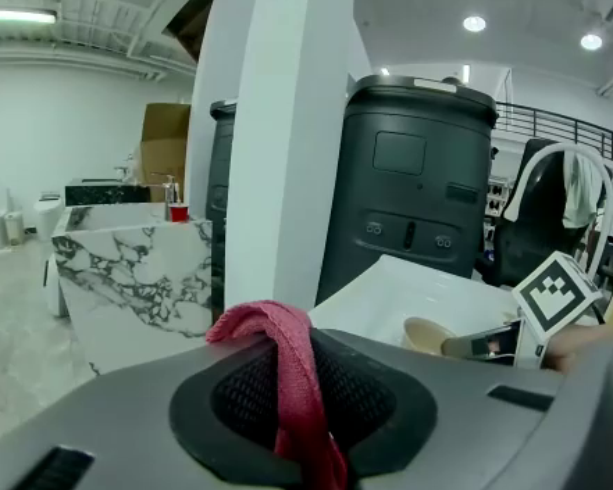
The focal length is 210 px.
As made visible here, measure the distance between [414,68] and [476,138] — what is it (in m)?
4.95

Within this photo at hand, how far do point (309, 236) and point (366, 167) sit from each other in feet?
1.00

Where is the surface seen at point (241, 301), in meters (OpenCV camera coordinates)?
(-0.201, 0.179, 0.627)

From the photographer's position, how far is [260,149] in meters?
0.48

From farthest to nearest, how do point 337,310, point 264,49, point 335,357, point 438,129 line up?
point 438,129 → point 264,49 → point 337,310 → point 335,357

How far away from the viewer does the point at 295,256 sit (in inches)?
22.36

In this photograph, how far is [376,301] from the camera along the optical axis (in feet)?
1.19

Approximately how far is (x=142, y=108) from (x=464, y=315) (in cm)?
460.8

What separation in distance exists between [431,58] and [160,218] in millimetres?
5594

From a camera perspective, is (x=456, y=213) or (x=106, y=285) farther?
(x=456, y=213)

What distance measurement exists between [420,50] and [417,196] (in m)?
4.95

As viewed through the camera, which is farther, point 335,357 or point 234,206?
point 234,206

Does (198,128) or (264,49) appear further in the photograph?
(198,128)

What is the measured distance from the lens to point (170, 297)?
0.61 m

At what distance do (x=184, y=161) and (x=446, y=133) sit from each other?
152.0cm

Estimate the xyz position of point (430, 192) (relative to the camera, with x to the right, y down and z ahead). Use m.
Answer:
(0.394, -0.163, 0.604)

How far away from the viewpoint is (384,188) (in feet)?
2.11

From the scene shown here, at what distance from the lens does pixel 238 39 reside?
100.4 cm

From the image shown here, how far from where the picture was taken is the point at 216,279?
40.34 inches

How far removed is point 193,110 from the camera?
106.9 centimetres

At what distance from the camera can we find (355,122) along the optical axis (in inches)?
25.62

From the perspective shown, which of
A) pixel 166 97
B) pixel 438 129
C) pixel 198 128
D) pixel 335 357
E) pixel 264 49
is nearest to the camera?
pixel 335 357

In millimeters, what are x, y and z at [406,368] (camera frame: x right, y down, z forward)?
(37, 46, 68)
